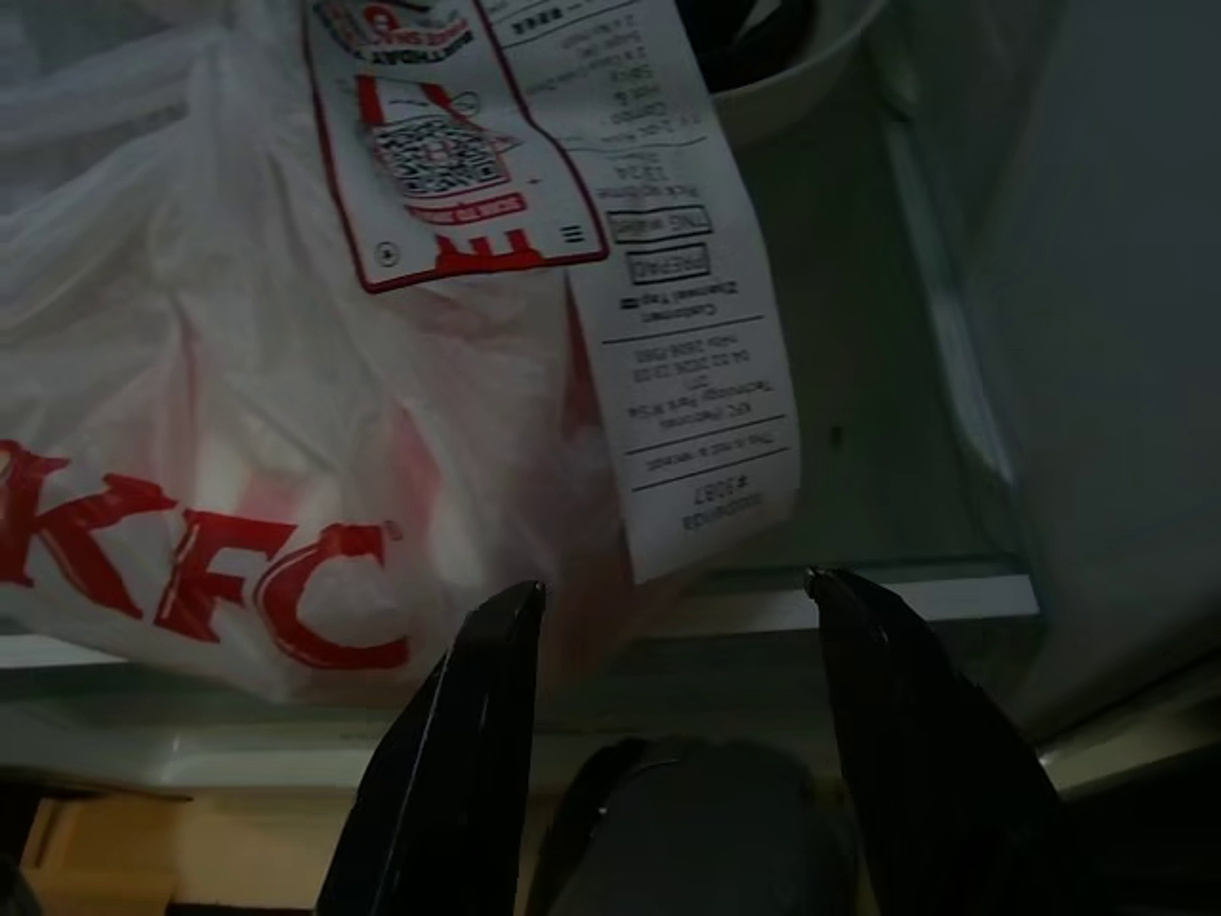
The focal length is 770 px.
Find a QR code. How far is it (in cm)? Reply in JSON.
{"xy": [434, 157], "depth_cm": 17.6}
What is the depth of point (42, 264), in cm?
16.6
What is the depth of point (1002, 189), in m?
0.225
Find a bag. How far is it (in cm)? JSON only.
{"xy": [273, 468], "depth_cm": 17.8}
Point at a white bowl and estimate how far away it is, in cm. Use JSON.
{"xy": [756, 109], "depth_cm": 28.4}
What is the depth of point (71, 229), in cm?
16.7
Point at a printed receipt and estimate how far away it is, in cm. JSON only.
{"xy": [683, 342], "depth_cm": 18.6}
